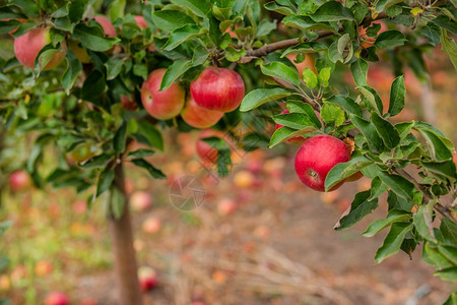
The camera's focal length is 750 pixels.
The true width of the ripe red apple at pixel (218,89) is 7.4 centimetres.
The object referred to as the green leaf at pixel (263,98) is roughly 7.2 centimetres long.
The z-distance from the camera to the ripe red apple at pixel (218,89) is 100.9 centimetres.
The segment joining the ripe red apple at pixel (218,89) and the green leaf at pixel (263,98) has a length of 9.3 centimetres.
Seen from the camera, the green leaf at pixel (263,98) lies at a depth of 93.7 centimetres.
